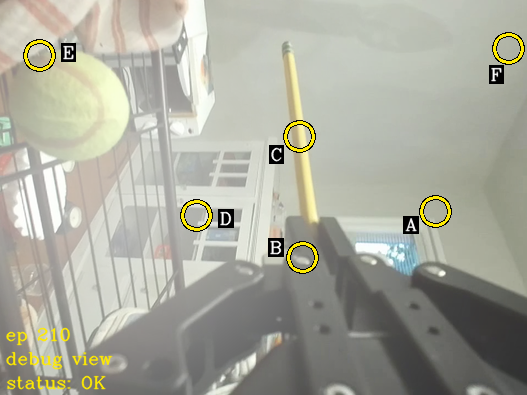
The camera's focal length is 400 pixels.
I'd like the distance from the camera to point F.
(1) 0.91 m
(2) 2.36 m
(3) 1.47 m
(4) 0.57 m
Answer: 2
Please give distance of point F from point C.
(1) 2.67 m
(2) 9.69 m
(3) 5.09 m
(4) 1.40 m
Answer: 1
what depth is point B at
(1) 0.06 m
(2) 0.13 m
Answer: 2
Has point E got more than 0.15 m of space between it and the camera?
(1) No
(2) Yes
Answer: 2
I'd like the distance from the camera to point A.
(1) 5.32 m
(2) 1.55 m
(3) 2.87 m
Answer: 3
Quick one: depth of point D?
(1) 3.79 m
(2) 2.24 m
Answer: 2
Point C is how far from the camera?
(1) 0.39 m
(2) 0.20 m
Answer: 2
